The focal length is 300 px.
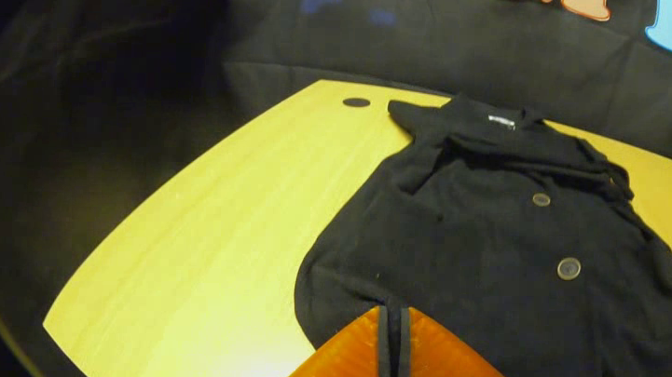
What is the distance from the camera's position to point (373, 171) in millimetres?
322

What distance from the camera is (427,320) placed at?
0.115 meters

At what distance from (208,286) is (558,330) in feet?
0.863

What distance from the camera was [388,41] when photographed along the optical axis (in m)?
0.675

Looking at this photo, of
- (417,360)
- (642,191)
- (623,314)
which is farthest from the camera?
(642,191)

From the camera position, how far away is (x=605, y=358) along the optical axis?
0.105m

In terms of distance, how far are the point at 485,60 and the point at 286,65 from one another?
0.563 meters

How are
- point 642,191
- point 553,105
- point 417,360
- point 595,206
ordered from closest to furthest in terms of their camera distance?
point 417,360 < point 595,206 < point 642,191 < point 553,105

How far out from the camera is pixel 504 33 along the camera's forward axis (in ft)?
1.729

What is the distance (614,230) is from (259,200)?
37.9cm

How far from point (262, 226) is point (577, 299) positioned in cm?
27.7

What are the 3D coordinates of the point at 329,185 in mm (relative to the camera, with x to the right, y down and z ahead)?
(-7, -3, 309)

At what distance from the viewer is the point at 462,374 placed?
73 millimetres

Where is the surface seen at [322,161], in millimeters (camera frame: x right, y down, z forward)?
(-16, -36, 350)

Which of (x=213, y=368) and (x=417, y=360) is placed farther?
(x=213, y=368)

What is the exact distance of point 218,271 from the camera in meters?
0.218

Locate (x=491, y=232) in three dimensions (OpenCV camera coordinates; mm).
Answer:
(135, 45, 230)

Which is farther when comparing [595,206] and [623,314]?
[595,206]

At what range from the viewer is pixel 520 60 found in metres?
0.545

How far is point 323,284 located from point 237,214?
0.123 meters

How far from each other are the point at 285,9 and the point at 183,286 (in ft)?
2.758

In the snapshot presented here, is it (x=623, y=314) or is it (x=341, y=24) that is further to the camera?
(x=341, y=24)

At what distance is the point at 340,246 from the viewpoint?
231 millimetres
